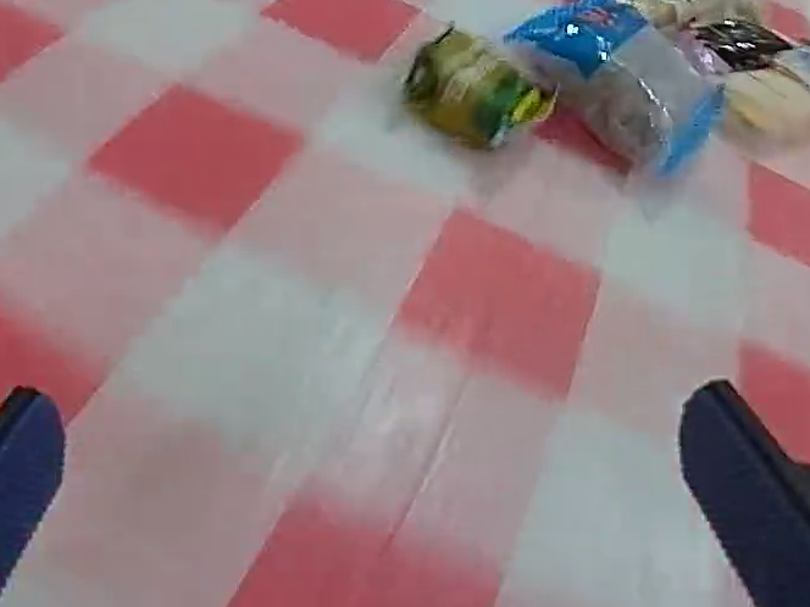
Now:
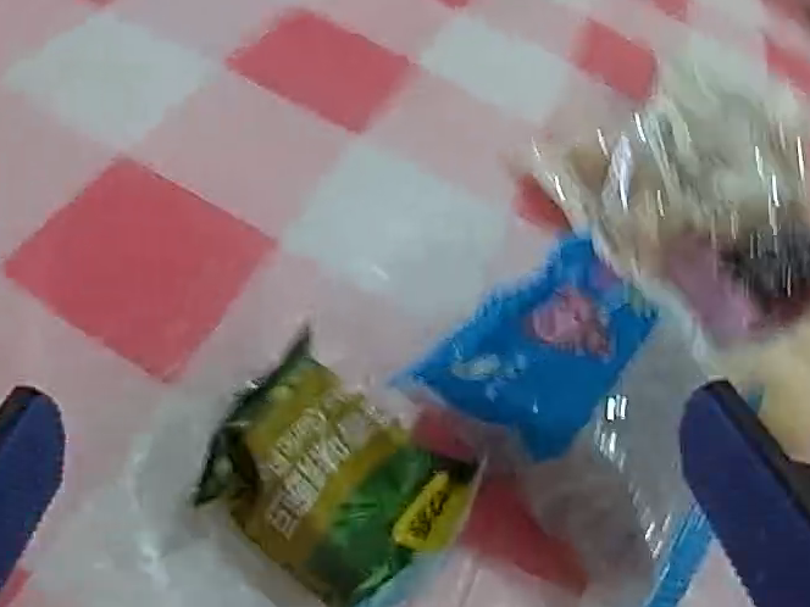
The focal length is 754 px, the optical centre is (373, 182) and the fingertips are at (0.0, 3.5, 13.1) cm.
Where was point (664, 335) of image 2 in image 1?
[650, 32]
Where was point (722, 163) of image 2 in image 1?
out of view
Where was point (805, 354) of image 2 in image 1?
[758, 80]
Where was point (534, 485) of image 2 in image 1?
[586, 98]
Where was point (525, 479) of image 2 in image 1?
[580, 95]
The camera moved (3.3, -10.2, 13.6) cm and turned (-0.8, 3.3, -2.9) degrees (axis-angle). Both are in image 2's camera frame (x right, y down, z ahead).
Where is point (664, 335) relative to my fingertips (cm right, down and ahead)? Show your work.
Same point in image 1: (650, 32)
Lens distortion: too large to triangulate
Depth by eye ≈ 17.7 cm
Right of the camera ≈ 7.3 cm
Down from the camera ≈ 3.9 cm
From the fingertips = (right, down, depth) − fingertips = (7.3, 3.9, 17.7) − (0.0, 3.5, 13.1) = (7.3, 0.4, 4.6) cm
Is that point where the fingertips would close? no
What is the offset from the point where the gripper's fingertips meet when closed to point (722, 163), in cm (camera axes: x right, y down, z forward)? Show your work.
Same point in image 1: out of view, so can't triangulate
Depth by eye ≈ 25.3 cm
Right of the camera ≈ 12.7 cm
Down from the camera ≈ -0.7 cm
From the fingertips = (right, down, depth) − fingertips = (12.7, -0.7, 25.3) − (0.0, 3.5, 13.1) = (12.7, -4.2, 12.2) cm
Is that point where the fingertips would close? no
